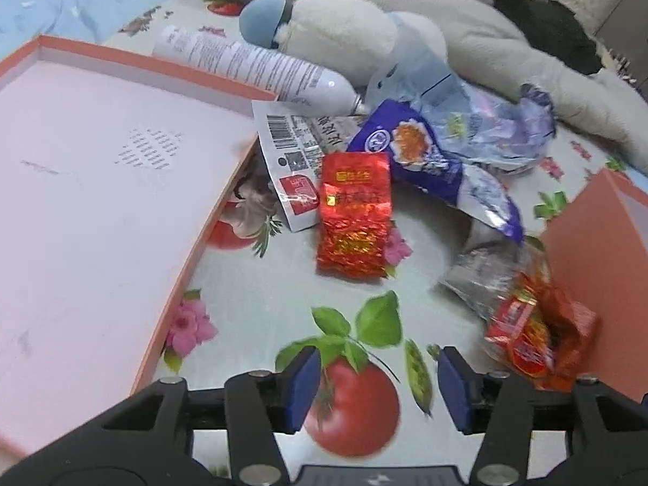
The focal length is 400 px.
Q: Not the length, the width: how wide is the red foil tea pouch at (355,206) in inches? Tell me briefly.
A: My estimate is 2.2 in.
Q: The length of the red foil tea pouch at (355,206) is what in inches? Tell me briefly.
A: About 4.0 in.
Q: Depth of the blue packet at (397,131) from the viewer in inches? Tell me briefly.
A: Its depth is about 13.8 in.
